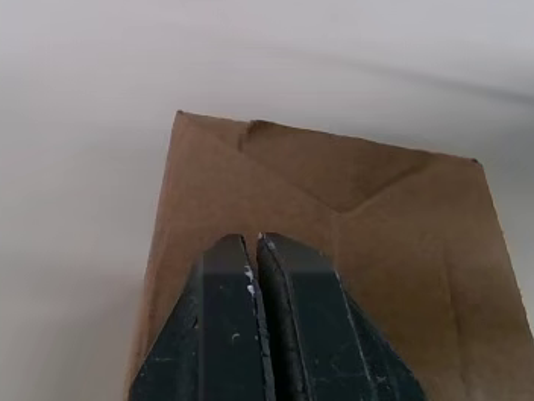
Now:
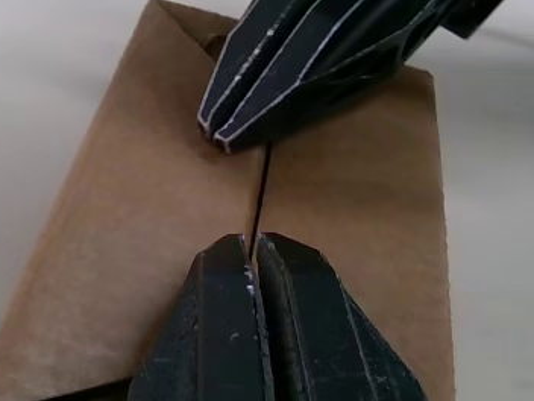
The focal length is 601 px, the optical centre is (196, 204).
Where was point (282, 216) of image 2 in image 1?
hidden
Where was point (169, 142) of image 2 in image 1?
hidden
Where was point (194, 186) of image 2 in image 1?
hidden
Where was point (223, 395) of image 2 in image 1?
on the gripper
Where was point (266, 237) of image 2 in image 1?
on the gripper
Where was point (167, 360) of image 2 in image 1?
on the gripper
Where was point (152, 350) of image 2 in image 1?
on the gripper
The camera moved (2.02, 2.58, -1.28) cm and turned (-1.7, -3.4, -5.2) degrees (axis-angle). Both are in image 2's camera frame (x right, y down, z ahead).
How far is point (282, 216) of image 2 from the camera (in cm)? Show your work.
Match in image 1: hidden, so can't triangulate
Depth by eye ~ 10.8 cm
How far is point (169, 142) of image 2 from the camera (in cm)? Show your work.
Match in image 1: hidden, so can't triangulate
Depth by eye ~ 11.3 cm
